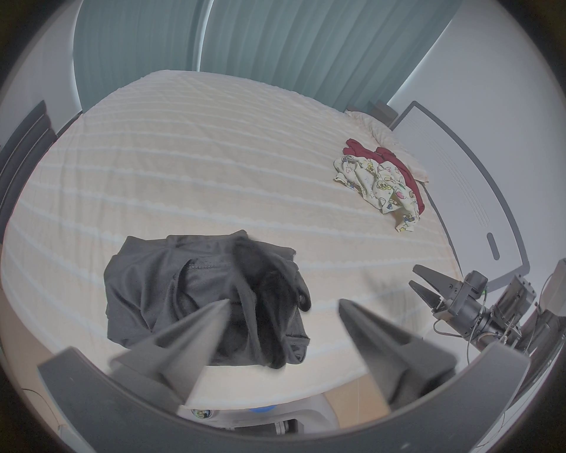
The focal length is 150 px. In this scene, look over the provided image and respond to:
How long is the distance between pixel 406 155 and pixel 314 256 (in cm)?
99.7

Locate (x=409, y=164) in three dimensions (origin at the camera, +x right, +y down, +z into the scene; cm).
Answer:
(80.0, -39.0, 74.8)

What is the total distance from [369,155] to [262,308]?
64.4 centimetres

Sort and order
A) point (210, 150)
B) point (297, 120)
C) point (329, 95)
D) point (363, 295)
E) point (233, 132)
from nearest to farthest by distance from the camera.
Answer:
point (363, 295), point (210, 150), point (233, 132), point (297, 120), point (329, 95)

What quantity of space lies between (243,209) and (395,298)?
43.9cm

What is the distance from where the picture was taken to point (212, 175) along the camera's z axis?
31.2 cm

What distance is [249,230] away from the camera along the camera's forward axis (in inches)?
11.12

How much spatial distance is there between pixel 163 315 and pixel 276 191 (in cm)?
31.2

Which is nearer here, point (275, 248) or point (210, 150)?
point (275, 248)

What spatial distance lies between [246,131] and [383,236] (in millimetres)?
538

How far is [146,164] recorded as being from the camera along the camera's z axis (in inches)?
10.39

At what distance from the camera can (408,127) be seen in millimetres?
941

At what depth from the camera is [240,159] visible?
1.192 ft

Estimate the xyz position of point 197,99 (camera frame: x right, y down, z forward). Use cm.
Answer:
(-34.3, -51.0, 45.5)

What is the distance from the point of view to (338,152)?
1.858 feet

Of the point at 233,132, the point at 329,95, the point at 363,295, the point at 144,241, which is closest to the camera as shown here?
the point at 144,241

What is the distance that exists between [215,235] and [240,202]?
87 mm

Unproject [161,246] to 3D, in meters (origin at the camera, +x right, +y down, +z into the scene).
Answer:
(-0.179, 0.030, 0.190)

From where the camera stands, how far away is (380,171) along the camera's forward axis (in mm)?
474

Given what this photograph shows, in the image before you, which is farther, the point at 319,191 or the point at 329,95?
the point at 329,95

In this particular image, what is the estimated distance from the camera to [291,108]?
665mm

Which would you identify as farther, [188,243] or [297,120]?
[297,120]

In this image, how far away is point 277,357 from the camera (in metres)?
0.181
